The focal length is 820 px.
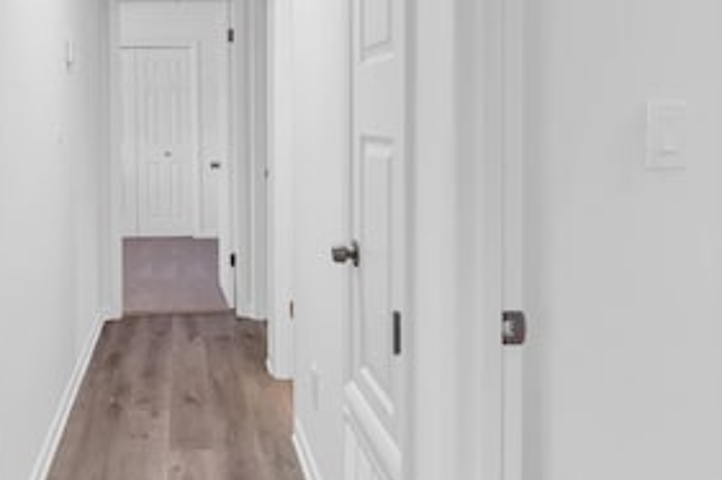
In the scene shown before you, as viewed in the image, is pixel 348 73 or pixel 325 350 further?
pixel 325 350

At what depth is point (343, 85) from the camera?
86.1 inches

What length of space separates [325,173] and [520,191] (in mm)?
1200

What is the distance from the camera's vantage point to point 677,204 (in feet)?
4.98

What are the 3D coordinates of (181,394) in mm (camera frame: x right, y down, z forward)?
(-815, 683, 3702)

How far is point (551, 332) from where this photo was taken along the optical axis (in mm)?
1490

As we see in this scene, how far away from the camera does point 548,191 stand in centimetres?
145

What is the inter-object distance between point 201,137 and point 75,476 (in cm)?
567

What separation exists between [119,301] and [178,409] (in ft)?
5.19

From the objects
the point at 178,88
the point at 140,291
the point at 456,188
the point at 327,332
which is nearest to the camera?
the point at 456,188

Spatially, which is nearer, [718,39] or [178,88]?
[718,39]

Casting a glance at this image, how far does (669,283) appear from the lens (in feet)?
5.03

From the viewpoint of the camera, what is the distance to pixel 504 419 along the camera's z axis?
1.43m

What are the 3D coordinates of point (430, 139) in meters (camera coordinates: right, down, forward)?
(0.12, -0.18, 1.48)

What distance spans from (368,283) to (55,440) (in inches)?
66.0

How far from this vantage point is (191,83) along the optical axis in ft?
26.1

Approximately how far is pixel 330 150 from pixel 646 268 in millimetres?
1119

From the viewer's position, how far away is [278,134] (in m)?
3.90

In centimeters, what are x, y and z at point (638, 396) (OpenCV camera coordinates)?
(46, 26, 155)

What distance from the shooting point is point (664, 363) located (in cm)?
155

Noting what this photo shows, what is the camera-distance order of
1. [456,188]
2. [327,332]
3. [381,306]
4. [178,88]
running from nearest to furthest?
[456,188]
[381,306]
[327,332]
[178,88]

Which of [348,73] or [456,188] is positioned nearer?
[456,188]

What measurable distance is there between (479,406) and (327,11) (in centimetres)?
139
